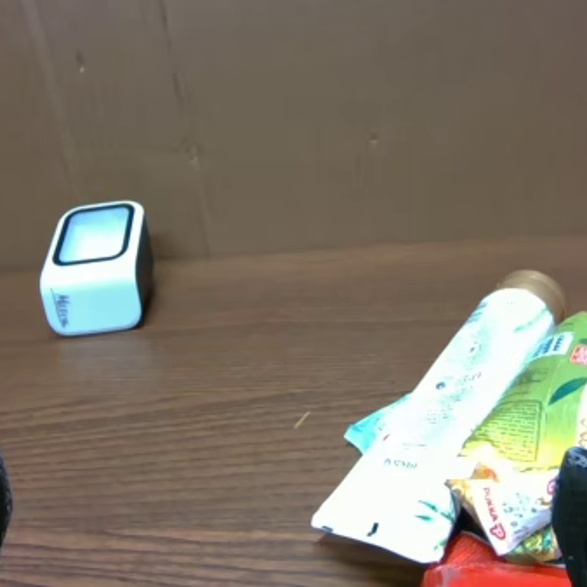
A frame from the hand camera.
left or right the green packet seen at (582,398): Right.
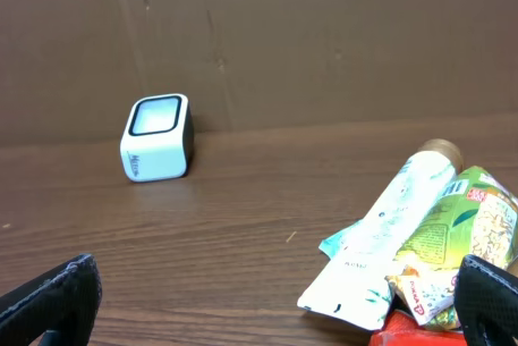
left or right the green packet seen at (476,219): Right.
